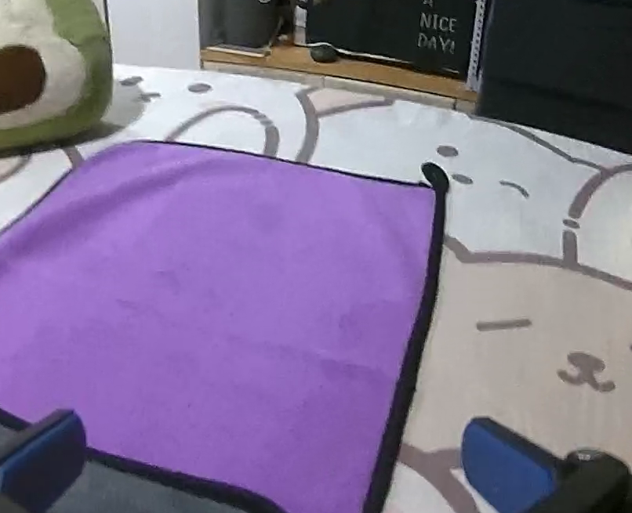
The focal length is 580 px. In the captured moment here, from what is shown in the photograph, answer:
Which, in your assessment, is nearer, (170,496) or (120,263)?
(170,496)

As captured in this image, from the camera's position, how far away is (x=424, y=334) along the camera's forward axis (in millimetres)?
321

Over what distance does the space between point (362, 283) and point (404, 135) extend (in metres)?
0.218

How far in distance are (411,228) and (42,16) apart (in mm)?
362

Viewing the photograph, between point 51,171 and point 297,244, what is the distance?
23.1 centimetres

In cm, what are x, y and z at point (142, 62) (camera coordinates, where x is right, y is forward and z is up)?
(-71.6, 228.0, 82.4)

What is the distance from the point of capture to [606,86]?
1.051m

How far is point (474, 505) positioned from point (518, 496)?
15.0 centimetres

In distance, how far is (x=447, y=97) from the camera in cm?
200.4

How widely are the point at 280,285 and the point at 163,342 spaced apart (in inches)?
3.09

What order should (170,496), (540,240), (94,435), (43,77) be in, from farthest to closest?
(43,77), (540,240), (94,435), (170,496)

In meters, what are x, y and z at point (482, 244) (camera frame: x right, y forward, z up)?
(0.116, 0.396, 0.009)

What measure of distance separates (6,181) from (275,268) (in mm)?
254

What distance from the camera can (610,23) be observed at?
0.975 m

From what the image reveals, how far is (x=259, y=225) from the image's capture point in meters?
0.390

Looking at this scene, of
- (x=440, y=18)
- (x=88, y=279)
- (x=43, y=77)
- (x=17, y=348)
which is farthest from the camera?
(x=440, y=18)

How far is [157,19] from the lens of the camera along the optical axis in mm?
2143

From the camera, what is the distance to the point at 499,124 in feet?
1.819

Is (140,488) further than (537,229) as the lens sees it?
No

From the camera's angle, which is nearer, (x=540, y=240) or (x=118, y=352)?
(x=118, y=352)

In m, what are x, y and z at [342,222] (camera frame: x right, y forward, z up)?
(0.018, 0.398, 0.023)

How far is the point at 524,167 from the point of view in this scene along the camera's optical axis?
491mm

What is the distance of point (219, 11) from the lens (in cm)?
218.7
